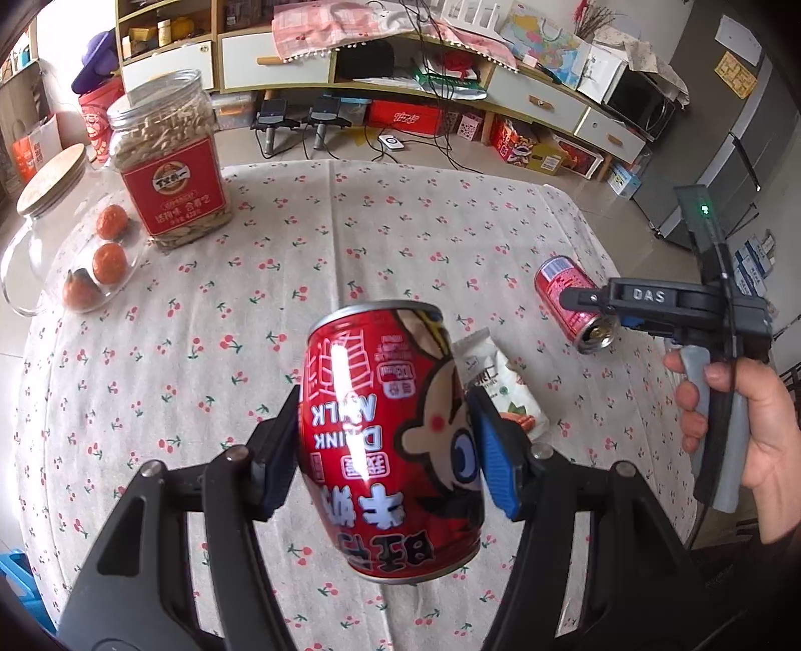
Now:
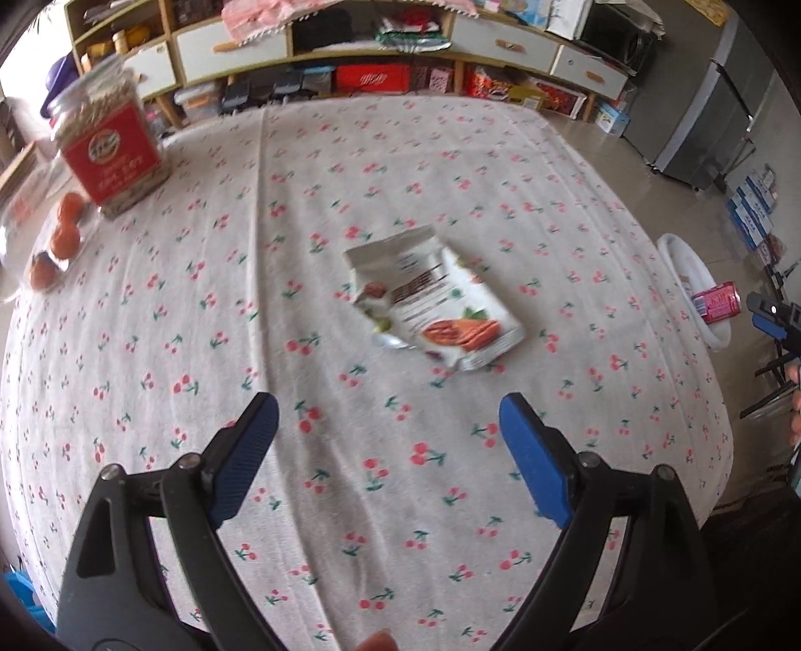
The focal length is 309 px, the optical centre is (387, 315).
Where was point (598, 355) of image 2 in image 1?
[597, 438]
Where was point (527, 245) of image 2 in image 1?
[555, 345]
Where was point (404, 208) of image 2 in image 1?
[465, 305]
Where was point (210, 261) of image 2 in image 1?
[291, 336]
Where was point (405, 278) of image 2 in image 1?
[468, 376]
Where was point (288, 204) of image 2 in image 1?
[364, 285]
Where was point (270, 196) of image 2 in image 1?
[347, 273]
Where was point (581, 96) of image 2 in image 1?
[599, 158]
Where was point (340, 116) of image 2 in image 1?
[404, 187]
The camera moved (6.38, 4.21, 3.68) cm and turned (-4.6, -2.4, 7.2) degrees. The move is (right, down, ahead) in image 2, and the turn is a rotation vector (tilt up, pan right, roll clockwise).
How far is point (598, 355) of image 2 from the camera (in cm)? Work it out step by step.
In image 1: (597, 438)
Lens distortion: too large to triangulate
Depth by eye ≈ 18.2 cm
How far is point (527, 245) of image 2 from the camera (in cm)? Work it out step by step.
In image 1: (555, 345)
Lens distortion: too large to triangulate
Depth by eye ≈ 22.1 cm
